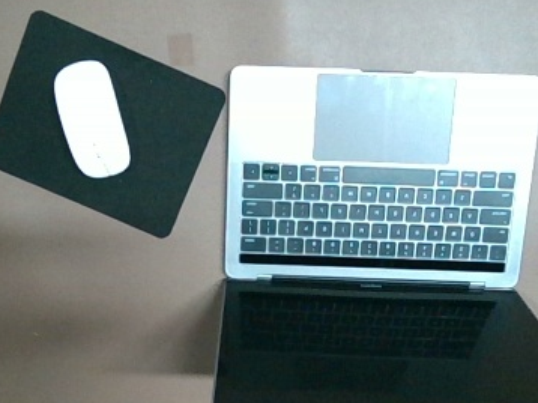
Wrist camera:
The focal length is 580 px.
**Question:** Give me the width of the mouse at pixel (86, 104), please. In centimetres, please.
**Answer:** About 5.7 centimetres.

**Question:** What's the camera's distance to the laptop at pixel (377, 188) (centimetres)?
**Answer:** About 58.4 centimetres.

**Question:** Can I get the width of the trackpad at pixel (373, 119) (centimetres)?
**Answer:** About 8.2 centimetres.

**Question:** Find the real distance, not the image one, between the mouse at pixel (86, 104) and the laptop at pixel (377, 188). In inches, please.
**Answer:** About 11.7 inches.

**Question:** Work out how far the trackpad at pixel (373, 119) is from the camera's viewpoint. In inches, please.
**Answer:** About 22.4 inches.

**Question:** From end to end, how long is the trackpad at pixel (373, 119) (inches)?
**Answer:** About 5.2 inches.

